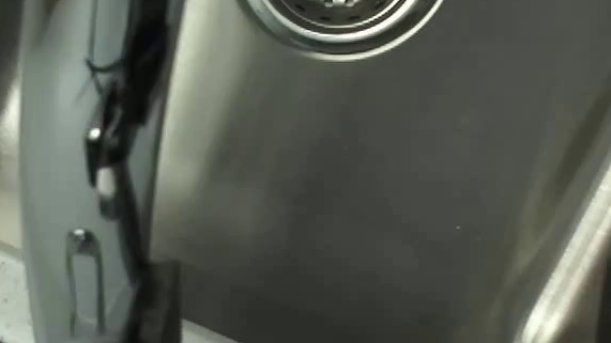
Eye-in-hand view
1. Looking at this photo, what's the depth of the point at (x=10, y=280)?
290 millimetres
2. Say the depth of the point at (x=269, y=197).
433 millimetres
3. Give an estimate of the distance between the point at (x=250, y=331) and the point at (x=225, y=78).
136 millimetres
4. Depth reading at the point at (x=225, y=78)?
424 millimetres
5. Please compute the straight-line distance between the point at (x=10, y=280) and the point at (x=480, y=48).
263 millimetres
